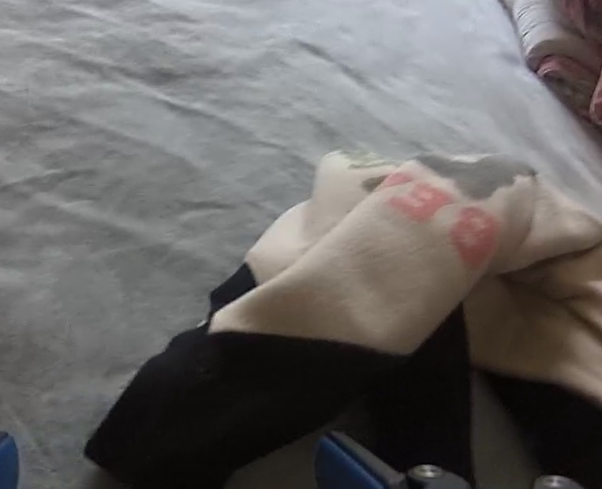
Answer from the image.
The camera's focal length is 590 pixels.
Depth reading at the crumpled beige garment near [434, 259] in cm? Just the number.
21

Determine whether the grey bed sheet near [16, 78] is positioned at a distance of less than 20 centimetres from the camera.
no

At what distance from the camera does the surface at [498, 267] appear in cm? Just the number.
25

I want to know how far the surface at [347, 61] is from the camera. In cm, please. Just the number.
50

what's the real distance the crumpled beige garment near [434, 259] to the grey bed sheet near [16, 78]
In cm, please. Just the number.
22

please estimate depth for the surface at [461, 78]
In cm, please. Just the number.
65

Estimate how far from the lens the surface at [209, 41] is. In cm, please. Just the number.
40

